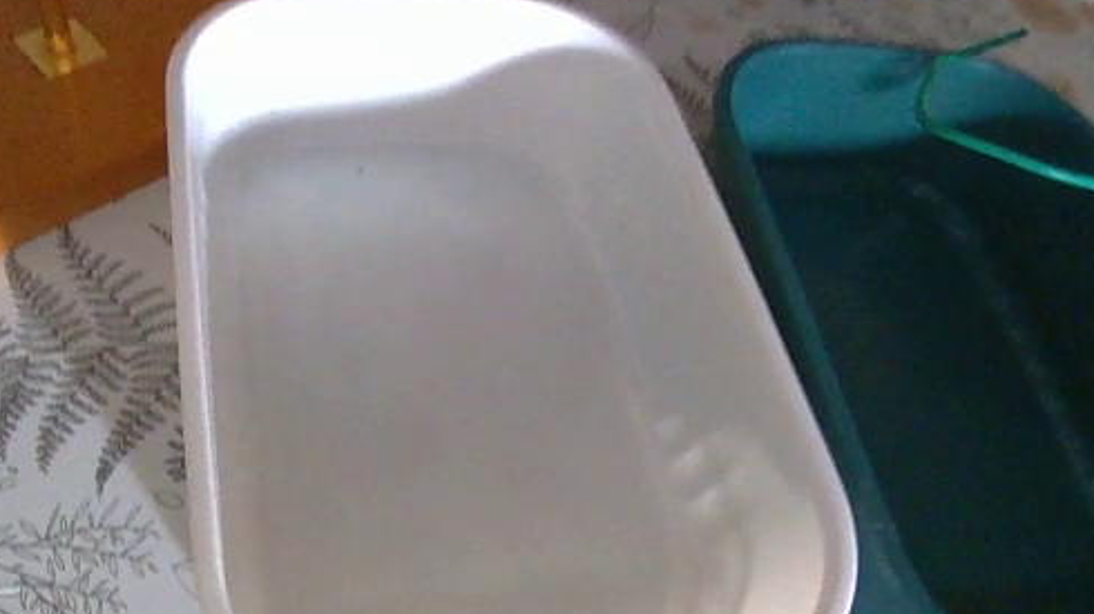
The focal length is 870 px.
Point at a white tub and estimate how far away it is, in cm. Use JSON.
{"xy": [407, 10], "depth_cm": 30.0}
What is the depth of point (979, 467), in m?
0.318
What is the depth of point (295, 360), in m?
0.287
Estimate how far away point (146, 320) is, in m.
0.288
